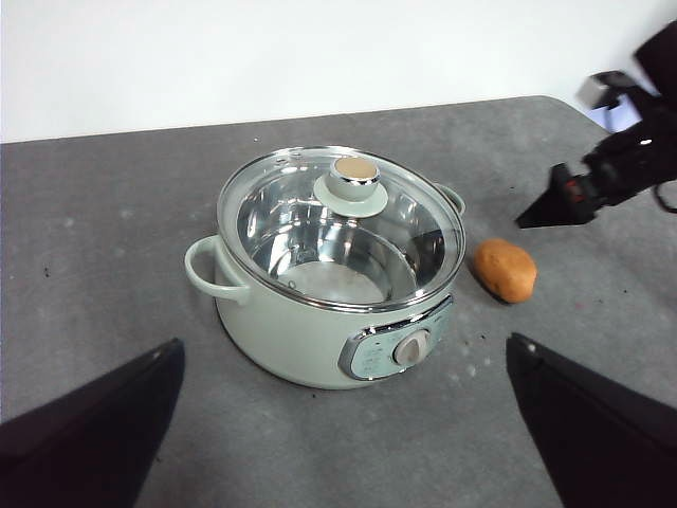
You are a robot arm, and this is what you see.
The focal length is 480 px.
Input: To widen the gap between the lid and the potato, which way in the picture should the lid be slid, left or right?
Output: left
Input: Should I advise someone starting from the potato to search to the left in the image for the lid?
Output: yes
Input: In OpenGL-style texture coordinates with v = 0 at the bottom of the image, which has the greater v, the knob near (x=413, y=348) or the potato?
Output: the potato
